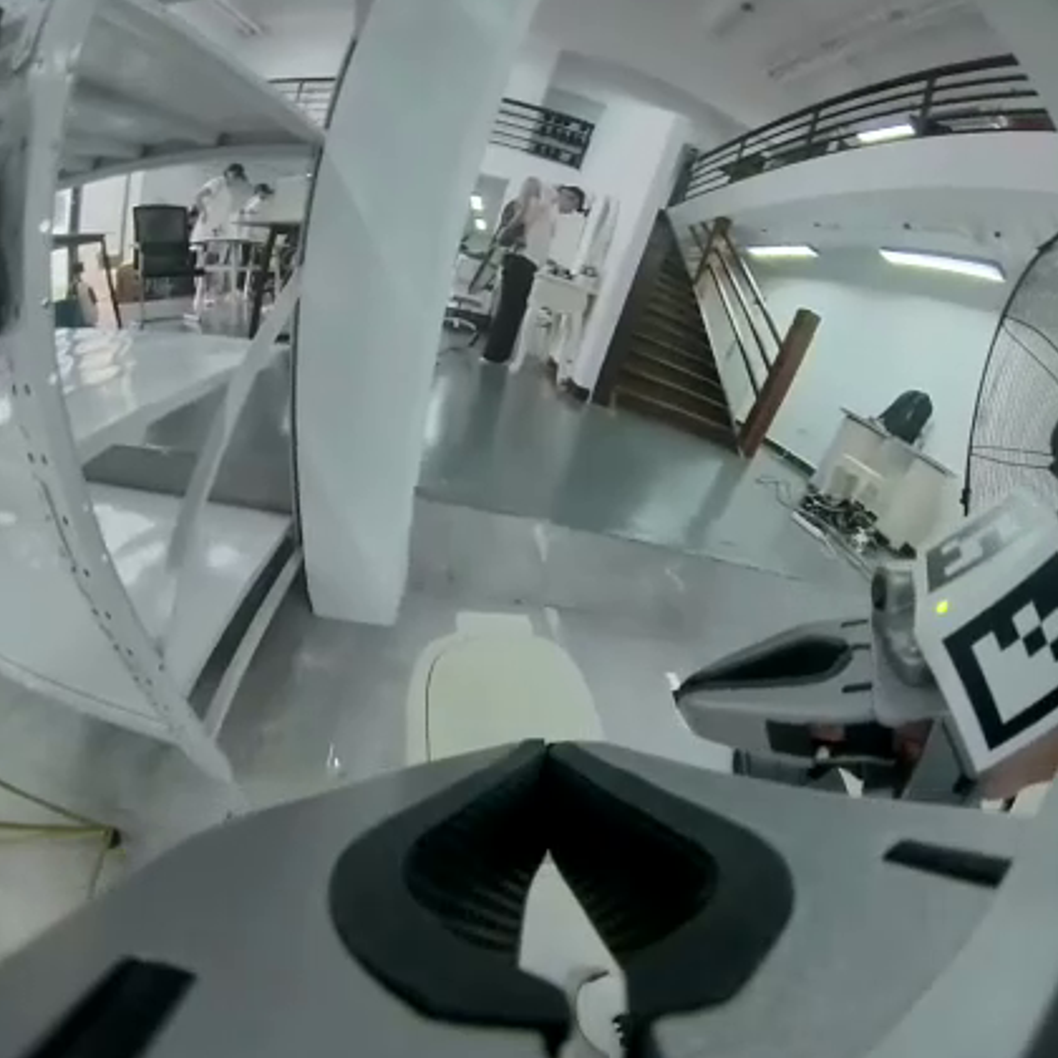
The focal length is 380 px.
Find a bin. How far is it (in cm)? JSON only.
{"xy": [487, 691], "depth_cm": 41.1}
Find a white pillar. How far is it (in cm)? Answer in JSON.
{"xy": [426, 303], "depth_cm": 53.1}
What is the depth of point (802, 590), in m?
1.236
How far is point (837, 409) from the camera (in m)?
3.303
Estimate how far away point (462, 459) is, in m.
1.178
